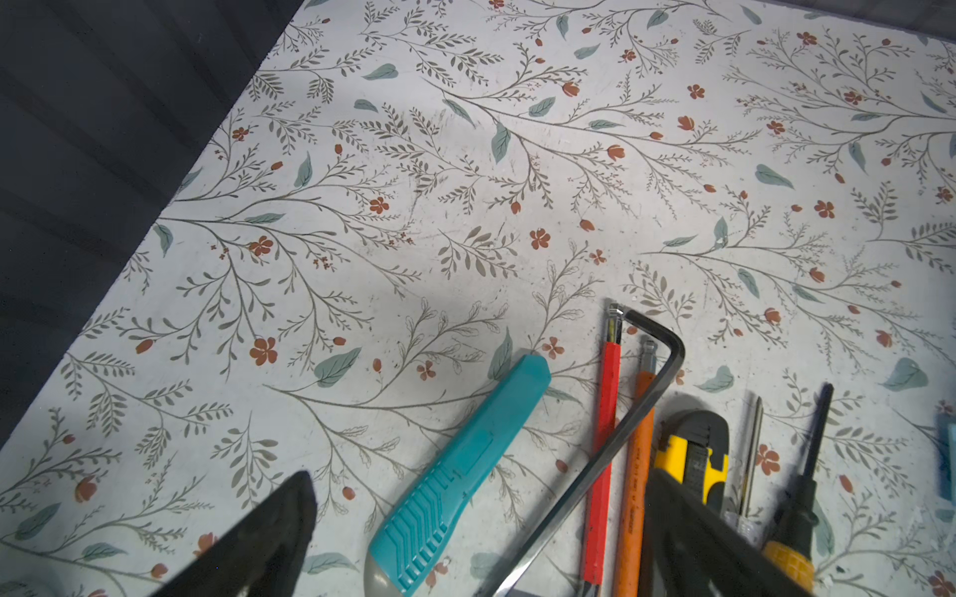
| the blue handle lateral position vs fingertips | 36 mm to the left. |
| tool tip to the blue handle along axis | 47 mm. |
| Tool tip up/down in camera frame to the blue handle | Down. |
